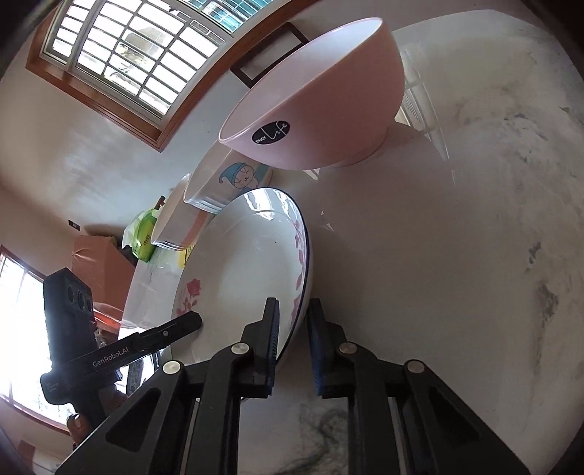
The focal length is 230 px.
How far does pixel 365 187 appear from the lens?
147 millimetres

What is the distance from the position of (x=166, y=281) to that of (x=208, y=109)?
1008 mm

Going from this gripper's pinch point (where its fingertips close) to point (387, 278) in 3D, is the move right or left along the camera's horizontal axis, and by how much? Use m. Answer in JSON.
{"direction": "right", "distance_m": 0.050}

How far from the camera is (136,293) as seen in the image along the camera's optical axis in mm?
543

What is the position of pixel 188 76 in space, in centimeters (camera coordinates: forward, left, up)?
(93.5, 61.4, 101.7)

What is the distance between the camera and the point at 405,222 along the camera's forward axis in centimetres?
11.6

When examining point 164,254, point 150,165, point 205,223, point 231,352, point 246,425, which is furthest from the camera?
point 150,165

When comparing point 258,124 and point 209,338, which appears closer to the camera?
point 258,124

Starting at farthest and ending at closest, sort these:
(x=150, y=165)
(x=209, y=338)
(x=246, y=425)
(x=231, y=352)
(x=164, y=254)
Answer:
(x=150, y=165) → (x=164, y=254) → (x=209, y=338) → (x=246, y=425) → (x=231, y=352)

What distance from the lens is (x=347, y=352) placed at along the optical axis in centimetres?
7.6

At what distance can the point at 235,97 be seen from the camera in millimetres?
902

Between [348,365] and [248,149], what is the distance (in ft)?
0.402

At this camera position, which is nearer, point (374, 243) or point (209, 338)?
point (374, 243)

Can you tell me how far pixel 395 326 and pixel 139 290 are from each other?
649 mm

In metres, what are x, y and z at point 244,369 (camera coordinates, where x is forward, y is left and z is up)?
(0.074, 0.018, -0.045)

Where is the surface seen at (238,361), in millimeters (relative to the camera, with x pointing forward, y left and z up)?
(74, 20, -42)

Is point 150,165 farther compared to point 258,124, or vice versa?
point 150,165

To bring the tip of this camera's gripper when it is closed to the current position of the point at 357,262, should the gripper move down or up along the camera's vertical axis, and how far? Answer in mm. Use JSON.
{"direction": "up", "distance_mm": 29}

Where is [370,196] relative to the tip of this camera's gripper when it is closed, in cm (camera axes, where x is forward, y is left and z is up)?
(1.1, -5.1, 7.1)

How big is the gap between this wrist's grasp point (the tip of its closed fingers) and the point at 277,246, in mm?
60

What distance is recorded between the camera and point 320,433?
0.091 meters

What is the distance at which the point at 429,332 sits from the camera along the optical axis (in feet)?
0.274

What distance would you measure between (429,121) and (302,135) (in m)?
0.110

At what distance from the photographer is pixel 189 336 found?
207 mm

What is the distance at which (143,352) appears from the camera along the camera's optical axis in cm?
15.5

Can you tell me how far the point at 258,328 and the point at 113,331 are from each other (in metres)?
3.144

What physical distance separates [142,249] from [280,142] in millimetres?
591
